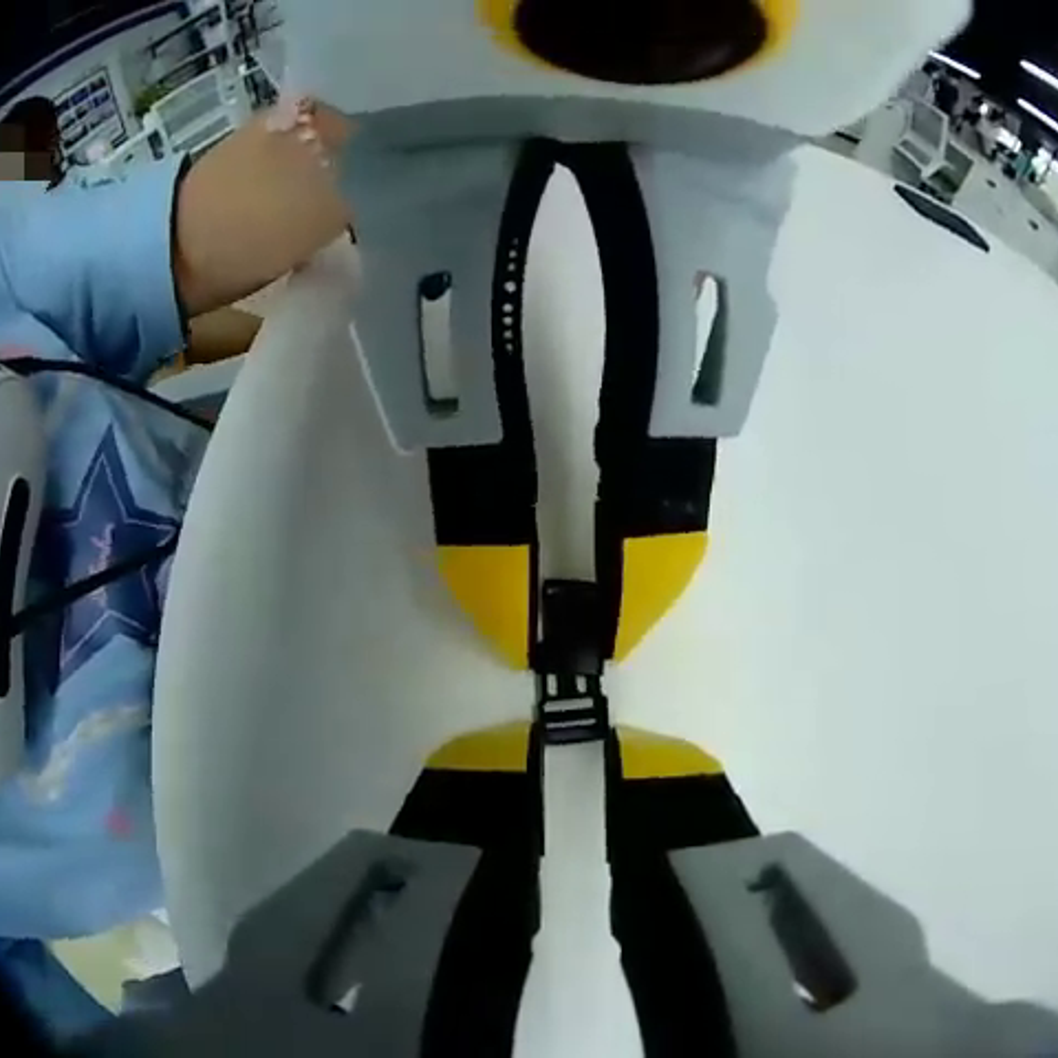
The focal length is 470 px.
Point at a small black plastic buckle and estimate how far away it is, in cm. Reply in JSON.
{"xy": [571, 706], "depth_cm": 12.8}
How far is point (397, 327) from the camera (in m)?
0.08
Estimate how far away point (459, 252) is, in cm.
6.9
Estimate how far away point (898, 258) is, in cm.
26.6
